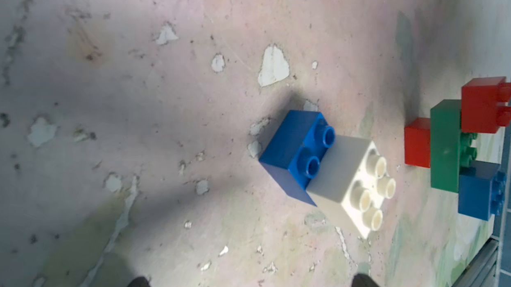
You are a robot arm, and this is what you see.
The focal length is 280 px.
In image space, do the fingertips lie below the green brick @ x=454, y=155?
yes
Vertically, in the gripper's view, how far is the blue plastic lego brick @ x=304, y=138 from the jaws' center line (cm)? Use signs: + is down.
-2.7
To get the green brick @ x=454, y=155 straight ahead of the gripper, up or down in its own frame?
down
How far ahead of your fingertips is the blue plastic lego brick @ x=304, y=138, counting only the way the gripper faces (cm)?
4.3
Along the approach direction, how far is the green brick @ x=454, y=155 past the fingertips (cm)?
10.9
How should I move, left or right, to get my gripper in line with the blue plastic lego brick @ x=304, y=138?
right
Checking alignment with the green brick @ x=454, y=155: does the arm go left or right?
right
